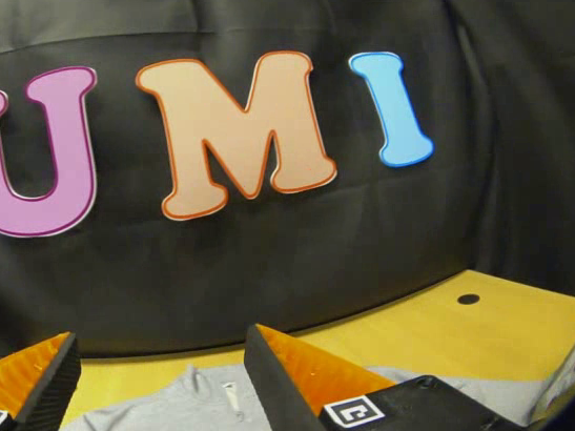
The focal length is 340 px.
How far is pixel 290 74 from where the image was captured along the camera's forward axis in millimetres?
598

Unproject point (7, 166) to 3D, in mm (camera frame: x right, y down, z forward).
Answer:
(-448, -86, 402)

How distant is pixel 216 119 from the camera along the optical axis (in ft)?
1.807

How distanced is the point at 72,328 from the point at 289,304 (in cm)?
42.0

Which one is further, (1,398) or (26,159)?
(26,159)

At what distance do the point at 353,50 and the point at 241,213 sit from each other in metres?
0.468

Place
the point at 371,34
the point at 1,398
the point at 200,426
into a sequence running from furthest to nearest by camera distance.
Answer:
1. the point at 371,34
2. the point at 200,426
3. the point at 1,398

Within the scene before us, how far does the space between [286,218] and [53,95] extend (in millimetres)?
479

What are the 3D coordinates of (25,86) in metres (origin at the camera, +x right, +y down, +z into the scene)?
(-0.420, -0.248, 0.394)

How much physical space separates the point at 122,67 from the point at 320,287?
1.936 ft

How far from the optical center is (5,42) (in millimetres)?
360

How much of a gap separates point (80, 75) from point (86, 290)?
426 mm

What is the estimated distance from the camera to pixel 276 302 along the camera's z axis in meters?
0.644

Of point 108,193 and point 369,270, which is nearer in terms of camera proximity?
point 108,193

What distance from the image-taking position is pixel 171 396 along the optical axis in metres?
0.437

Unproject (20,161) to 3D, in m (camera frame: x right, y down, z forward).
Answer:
(-0.426, -0.096, 0.411)

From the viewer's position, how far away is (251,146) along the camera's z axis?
0.581 meters

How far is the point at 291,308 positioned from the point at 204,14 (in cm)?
67.4

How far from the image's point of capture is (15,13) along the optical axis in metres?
0.357

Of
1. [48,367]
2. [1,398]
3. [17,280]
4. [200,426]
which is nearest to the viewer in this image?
[1,398]

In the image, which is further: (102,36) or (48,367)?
(102,36)

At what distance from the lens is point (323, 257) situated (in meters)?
0.647

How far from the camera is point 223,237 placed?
592 mm
